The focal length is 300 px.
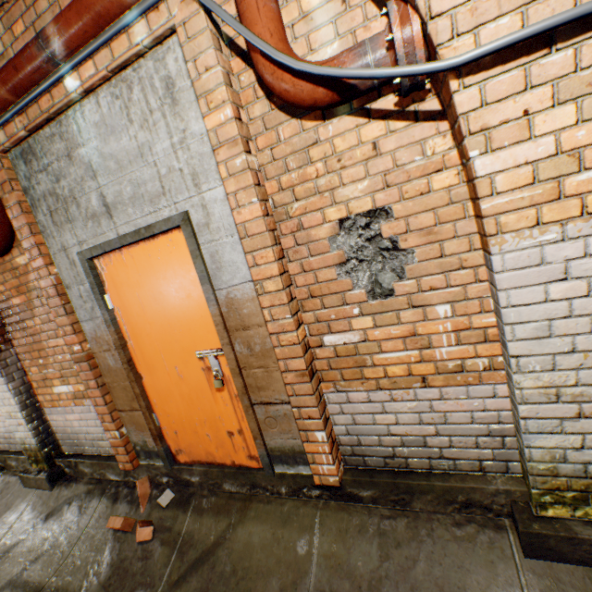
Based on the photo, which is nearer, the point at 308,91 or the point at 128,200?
the point at 308,91

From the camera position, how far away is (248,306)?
214 centimetres

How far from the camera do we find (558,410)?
154cm

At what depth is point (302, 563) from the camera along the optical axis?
211 cm

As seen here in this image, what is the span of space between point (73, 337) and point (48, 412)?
5.45ft

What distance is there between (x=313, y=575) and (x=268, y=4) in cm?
347

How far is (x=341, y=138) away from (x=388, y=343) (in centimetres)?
130

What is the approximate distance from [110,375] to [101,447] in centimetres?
124

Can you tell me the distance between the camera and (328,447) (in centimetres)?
214

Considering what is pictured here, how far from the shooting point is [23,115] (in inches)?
89.7

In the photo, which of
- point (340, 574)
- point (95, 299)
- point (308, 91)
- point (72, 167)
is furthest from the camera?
point (95, 299)

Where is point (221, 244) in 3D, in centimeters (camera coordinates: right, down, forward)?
(-52, -36, 208)

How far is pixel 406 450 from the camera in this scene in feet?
6.94

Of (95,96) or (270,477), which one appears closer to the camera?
(95,96)

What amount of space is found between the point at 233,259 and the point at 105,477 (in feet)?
10.7

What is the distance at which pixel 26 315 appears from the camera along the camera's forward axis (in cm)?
328

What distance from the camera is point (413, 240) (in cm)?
173

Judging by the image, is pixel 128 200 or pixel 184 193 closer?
pixel 184 193

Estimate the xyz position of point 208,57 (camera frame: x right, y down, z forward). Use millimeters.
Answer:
(-497, -1356, 1685)

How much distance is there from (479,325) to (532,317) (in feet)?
0.96

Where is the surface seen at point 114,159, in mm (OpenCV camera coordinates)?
(-1350, -1014, 2199)

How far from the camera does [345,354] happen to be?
6.81 feet

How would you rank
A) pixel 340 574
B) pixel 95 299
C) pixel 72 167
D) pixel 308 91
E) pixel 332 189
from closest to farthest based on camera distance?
pixel 308 91
pixel 332 189
pixel 340 574
pixel 72 167
pixel 95 299
